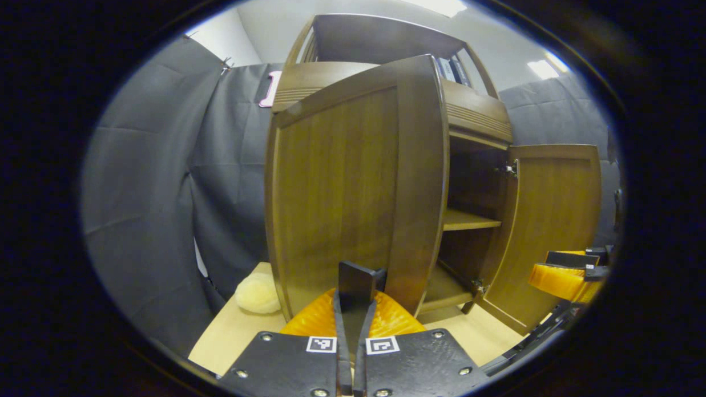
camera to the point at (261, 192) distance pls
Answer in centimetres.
That's 86.6 cm.

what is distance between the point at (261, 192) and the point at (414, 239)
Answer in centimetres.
About 90.2 cm apart.

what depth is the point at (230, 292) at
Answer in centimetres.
Its depth is about 83.5 cm.

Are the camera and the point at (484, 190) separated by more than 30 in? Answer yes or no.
no

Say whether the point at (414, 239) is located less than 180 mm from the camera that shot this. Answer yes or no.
yes

